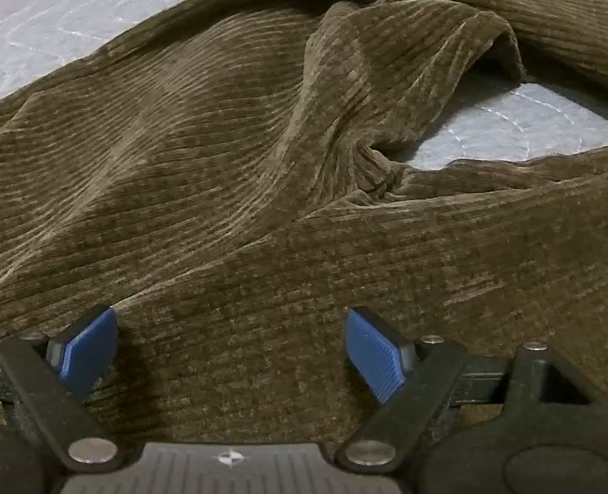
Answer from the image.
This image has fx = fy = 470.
Determine whether point (x=427, y=157) is positioned at a distance of less than 41 cm from the camera.
A) No
B) Yes
=> B
Which one is deeper in the image, point (x=558, y=224) or point (x=356, y=127)?
A) point (x=356, y=127)
B) point (x=558, y=224)
=> A
At what distance from the camera does point (x=258, y=135) appear?
A) 57.8 cm
B) 26.5 cm
=> B
Is point (x=23, y=398) nearer than 4 cm to the camera or not?
A) Yes
B) No
=> B
Does the gap between the lens and point (x=502, y=43) exceed 10 cm?
A) No
B) Yes
=> B
How far is it from point (x=558, y=224) over to point (x=502, y=43)?
A) 31.0 cm
B) 61.6 cm
C) 15.6 cm
=> C
